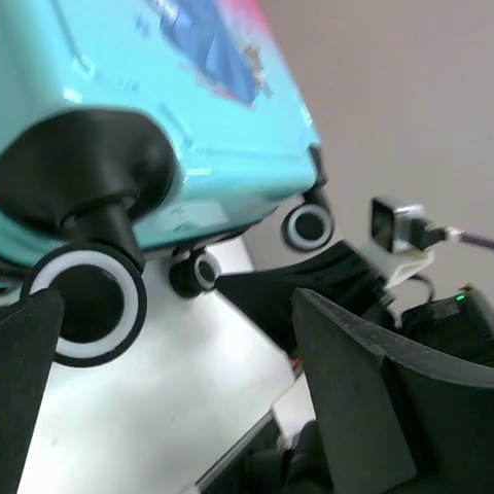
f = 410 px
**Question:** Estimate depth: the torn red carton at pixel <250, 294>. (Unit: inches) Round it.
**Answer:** no torn red carton in this image

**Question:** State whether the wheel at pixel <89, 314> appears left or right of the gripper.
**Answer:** left

